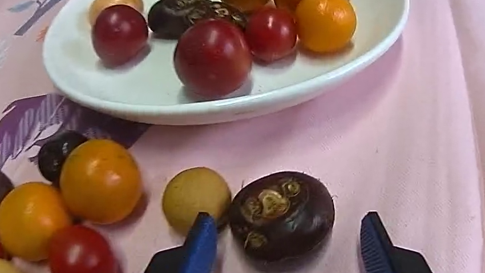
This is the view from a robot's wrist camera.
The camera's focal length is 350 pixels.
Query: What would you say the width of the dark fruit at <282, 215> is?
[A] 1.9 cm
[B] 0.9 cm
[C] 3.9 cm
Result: C
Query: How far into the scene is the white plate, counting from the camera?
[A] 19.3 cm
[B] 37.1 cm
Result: A
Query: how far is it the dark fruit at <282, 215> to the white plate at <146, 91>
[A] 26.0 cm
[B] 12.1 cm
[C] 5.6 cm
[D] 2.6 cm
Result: B
